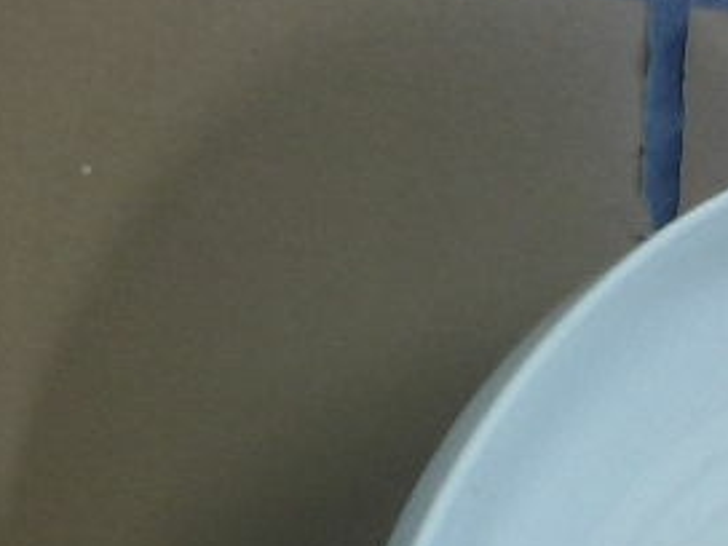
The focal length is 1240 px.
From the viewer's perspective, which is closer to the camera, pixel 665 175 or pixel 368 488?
pixel 368 488

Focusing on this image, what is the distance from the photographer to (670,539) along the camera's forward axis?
0.666 feet

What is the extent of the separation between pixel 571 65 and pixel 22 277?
10.3 cm

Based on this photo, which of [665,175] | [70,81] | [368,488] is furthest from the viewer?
[665,175]

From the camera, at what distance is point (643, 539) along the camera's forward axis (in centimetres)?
20.1

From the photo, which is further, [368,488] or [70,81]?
[368,488]

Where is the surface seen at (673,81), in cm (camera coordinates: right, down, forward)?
(5.6, -3.5, 23.2)

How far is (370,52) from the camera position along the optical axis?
0.650 ft

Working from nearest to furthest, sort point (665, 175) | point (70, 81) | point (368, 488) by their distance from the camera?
point (70, 81) < point (368, 488) < point (665, 175)

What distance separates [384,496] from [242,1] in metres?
0.08

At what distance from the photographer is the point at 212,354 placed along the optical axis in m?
0.19

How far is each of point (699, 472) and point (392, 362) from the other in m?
0.05

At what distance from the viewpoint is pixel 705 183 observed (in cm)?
23.7

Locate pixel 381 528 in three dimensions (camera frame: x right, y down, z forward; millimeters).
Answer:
(3, 41, 204)

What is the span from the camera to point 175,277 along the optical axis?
18.3 cm

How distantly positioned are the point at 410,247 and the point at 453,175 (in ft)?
0.05

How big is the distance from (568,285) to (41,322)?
0.10m

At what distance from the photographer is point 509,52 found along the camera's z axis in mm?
212

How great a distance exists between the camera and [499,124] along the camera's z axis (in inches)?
8.35

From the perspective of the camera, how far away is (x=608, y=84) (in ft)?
0.73

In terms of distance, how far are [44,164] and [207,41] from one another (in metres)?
0.03

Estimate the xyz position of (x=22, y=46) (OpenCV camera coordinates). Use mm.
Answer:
(-47, -31, 169)
